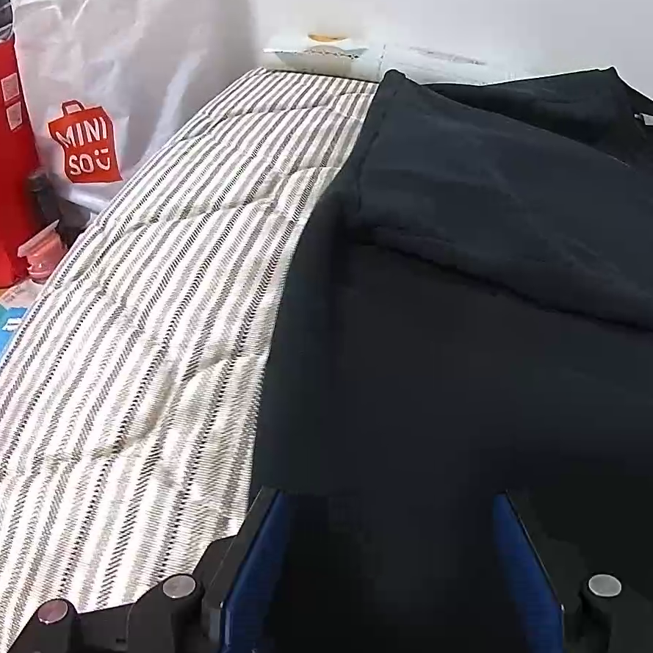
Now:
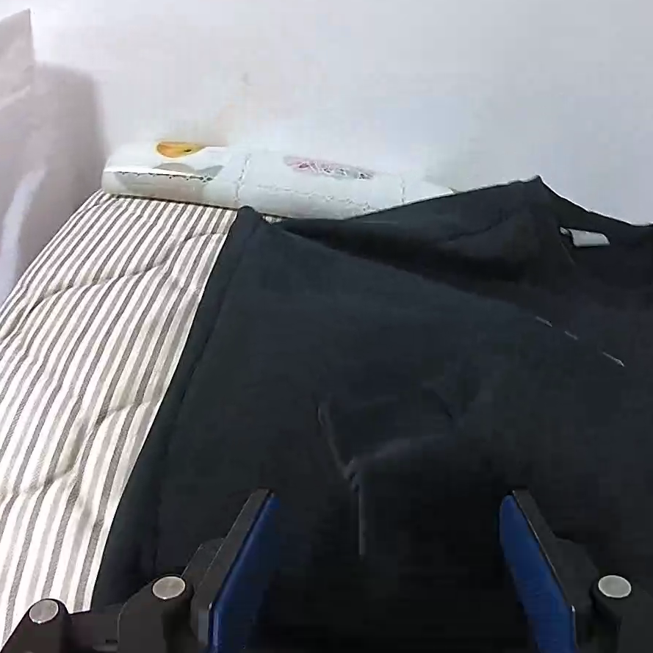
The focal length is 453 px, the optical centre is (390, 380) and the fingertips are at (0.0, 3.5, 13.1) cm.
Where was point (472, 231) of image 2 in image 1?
[566, 100]
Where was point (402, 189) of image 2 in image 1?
[509, 75]
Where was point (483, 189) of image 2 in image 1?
[572, 73]
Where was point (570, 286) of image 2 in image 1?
[644, 151]
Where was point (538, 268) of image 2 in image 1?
[615, 136]
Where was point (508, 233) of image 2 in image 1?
[593, 104]
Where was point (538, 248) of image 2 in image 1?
[617, 117]
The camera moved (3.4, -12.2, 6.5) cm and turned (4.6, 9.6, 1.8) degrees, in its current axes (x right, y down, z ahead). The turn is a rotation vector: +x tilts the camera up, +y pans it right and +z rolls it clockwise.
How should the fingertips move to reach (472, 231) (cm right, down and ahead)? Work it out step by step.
In image 1: (566, 100)
Lens distortion: too large to triangulate
Depth by eye: about 30.3 cm
Right of the camera: about 5.8 cm
Down from the camera: about -10.5 cm
From the fingertips = (right, down, depth) - fingertips = (5.8, -10.5, 30.3) - (0.0, 3.5, 13.1) = (5.8, -14.0, 17.2) cm
Would closing now pinch that exact spot? no
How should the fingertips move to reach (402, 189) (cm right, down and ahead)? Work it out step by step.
In image 1: (509, 75)
Lens distortion: too large to triangulate
Depth by eye: about 32.6 cm
Right of the camera: about 0.9 cm
Down from the camera: about -14.6 cm
From the fingertips = (right, down, depth) - fingertips = (0.9, -14.6, 32.6) - (0.0, 3.5, 13.1) = (0.9, -18.1, 19.5) cm
Would closing now pinch that exact spot? no
